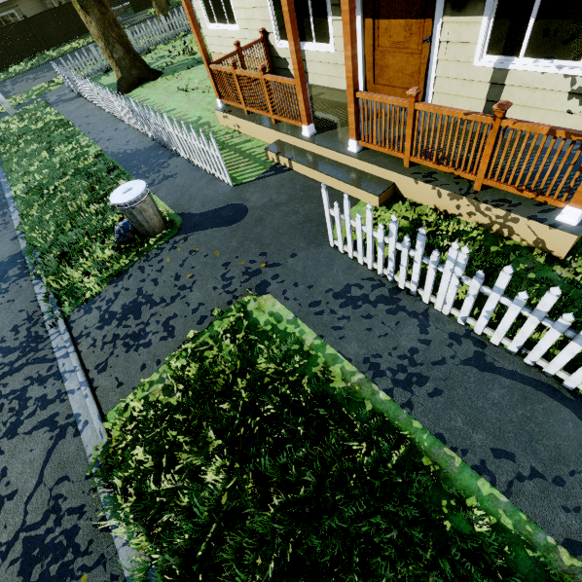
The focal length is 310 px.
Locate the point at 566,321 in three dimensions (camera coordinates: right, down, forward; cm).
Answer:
(224, 25, 257)

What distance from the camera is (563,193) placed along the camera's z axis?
3.85 m

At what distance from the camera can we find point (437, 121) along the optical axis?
17.7ft

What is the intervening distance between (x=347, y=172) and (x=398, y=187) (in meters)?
0.93

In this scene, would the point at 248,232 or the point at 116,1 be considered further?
the point at 116,1

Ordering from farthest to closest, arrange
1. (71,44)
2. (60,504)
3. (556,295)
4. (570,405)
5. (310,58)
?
(71,44)
(310,58)
(60,504)
(570,405)
(556,295)

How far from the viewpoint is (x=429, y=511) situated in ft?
8.68

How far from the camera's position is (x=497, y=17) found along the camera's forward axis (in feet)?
14.2

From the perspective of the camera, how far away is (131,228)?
5770mm

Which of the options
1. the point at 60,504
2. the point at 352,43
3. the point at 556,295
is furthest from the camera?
the point at 352,43

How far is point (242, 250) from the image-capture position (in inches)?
203

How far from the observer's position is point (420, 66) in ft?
18.1

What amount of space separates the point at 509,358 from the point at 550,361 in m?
0.33

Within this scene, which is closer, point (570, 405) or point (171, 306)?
point (570, 405)

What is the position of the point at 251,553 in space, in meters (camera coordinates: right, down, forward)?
(-0.36, 2.36, 2.84)

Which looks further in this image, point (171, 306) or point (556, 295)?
point (171, 306)

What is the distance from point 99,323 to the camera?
4985 mm

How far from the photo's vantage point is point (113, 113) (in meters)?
10.8

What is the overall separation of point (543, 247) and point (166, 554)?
517 cm

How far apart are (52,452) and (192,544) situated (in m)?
2.27

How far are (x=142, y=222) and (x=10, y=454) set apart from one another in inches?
148

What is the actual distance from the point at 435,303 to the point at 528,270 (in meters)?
1.22

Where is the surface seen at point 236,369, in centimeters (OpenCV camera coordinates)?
(-70, 98, 392)
